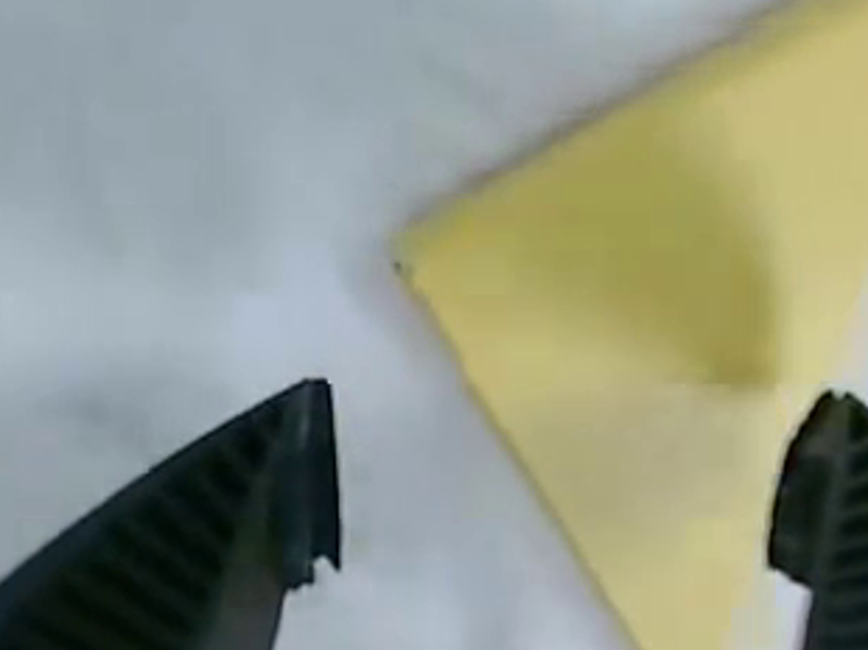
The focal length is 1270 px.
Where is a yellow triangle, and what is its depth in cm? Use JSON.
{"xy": [648, 292], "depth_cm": 15.1}
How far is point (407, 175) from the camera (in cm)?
14.3
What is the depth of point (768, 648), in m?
0.17
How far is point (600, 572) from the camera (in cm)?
16.3
